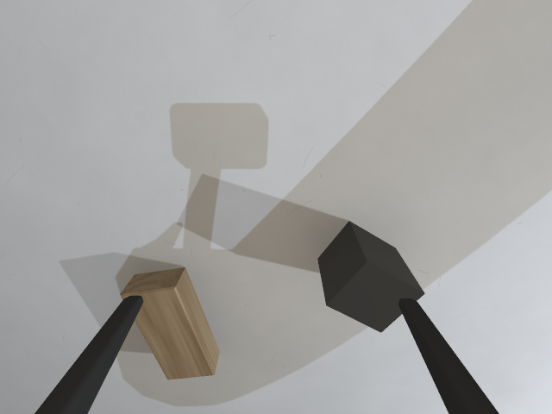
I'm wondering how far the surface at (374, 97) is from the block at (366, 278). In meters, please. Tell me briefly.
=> The surface at (374, 97) lies at a distance from the block at (366, 278) of about 0.095 meters.
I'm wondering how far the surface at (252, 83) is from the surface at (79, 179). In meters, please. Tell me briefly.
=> The surface at (252, 83) lies at a distance from the surface at (79, 179) of about 0.122 meters.
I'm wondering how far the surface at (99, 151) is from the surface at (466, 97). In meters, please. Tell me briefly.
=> The surface at (99, 151) lies at a distance from the surface at (466, 97) of about 0.207 meters.
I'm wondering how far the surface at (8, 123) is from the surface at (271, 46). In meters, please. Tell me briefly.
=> The surface at (8, 123) lies at a distance from the surface at (271, 46) of about 0.155 meters.
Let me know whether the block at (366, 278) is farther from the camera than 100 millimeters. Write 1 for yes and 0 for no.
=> 1
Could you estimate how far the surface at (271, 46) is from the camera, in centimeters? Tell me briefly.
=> In camera coordinates, the surface at (271, 46) has a depth of 13.9 centimeters.
